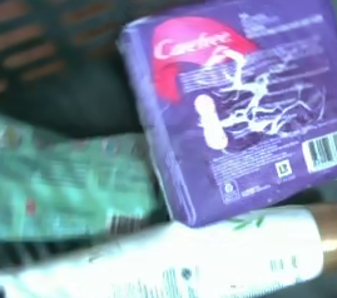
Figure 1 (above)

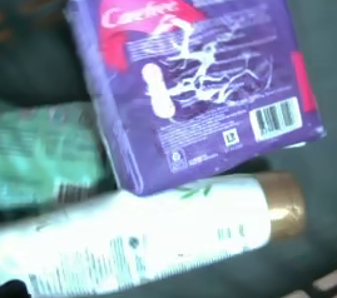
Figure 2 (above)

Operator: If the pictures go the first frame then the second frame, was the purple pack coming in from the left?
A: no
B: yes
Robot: A
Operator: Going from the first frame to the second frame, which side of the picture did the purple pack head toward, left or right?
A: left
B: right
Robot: A
